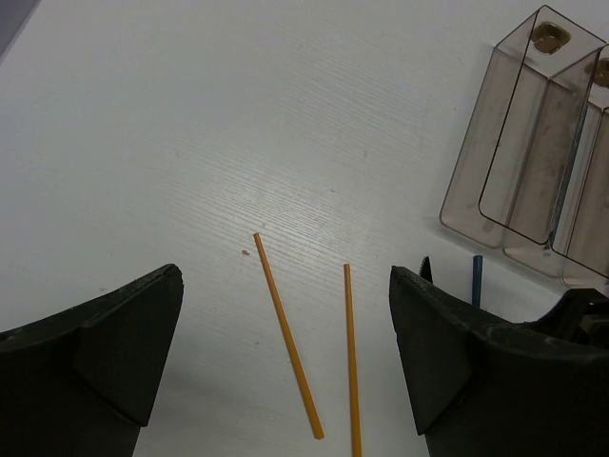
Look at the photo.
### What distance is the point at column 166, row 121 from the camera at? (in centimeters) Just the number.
33.6

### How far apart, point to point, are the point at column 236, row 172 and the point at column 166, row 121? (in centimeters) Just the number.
7.7

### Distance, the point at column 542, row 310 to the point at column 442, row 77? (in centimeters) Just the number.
27.1

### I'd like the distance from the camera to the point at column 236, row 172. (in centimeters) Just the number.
34.2

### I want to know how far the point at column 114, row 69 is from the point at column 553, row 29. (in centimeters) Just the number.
43.7

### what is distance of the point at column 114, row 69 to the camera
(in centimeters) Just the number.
33.3

